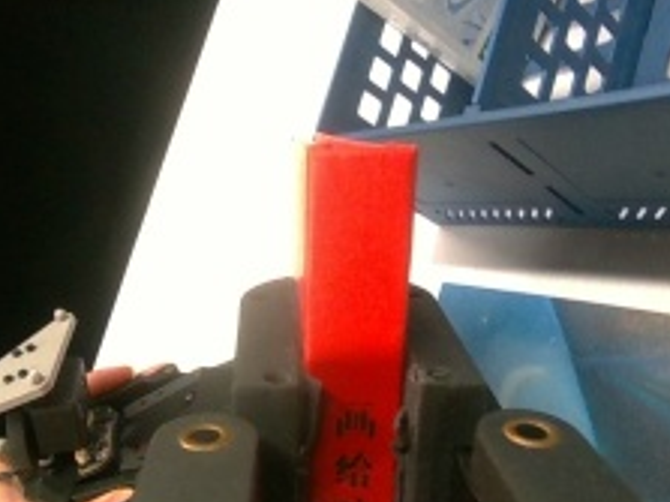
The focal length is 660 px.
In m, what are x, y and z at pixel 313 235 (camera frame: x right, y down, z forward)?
(-0.003, -0.002, 0.082)

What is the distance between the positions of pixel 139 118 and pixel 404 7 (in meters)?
1.286

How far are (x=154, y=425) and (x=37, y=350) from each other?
0.074 m

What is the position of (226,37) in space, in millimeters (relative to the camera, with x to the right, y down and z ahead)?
(-102, -198, 611)

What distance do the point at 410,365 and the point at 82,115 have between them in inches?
56.32

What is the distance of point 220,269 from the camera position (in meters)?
0.474

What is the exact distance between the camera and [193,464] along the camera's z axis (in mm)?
64

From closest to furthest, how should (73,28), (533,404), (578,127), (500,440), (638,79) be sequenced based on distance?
(500,440), (578,127), (533,404), (638,79), (73,28)

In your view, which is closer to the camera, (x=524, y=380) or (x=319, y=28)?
(x=524, y=380)

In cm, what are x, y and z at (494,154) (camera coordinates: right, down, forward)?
(5.4, -3.3, 23.1)

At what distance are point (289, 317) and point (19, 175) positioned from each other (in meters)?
1.358

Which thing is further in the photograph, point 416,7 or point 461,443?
point 416,7

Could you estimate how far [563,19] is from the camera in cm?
24.6

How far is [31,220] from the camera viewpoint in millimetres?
1304

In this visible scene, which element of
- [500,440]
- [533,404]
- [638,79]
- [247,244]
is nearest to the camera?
[500,440]

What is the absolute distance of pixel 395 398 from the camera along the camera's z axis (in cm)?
8.7

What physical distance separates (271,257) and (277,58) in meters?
0.180

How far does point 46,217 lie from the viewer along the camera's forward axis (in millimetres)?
1325

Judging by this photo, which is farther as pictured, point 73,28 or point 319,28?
point 73,28

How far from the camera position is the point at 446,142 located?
9.23 inches

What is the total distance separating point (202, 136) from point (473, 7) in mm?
324

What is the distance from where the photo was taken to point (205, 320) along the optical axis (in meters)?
0.465

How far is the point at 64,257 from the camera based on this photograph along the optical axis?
135.5 centimetres
